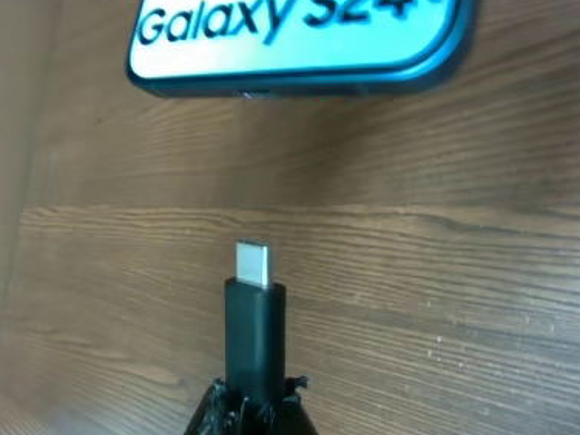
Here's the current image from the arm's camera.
(1) Estimate the distance from the camera to the spot at x=539, y=16. Report lengths in cm.
Solution: 31.7 cm
(2) the depth at the spot at x=90, y=327, in cm?
Solution: 58.7 cm
(3) Give me the depth of the spot at x=543, y=255. Report lengths in cm.
Solution: 28.8 cm
(4) Distance, the spot at x=539, y=16 to the spot at x=90, y=327, in cm?
Solution: 54.2 cm
(5) I'm trying to figure out if the spot at x=537, y=158 or the spot at x=241, y=19 is closer to the camera. Which?
Solution: the spot at x=241, y=19
(6) Camera distance of the spot at x=472, y=184, in cm?
Solution: 32.3 cm
